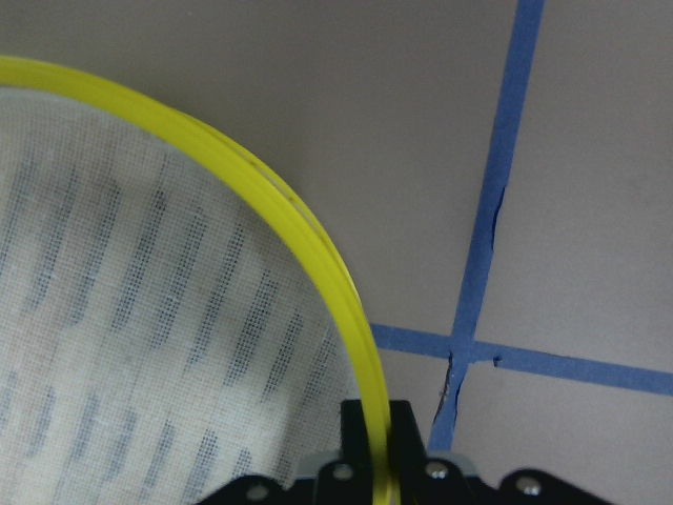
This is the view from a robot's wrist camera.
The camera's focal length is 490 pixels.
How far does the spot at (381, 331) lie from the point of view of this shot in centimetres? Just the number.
20

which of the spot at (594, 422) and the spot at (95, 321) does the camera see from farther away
spot at (594, 422)

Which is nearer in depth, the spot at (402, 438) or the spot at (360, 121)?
spot at (402, 438)

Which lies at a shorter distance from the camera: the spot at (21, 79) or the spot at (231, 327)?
spot at (21, 79)

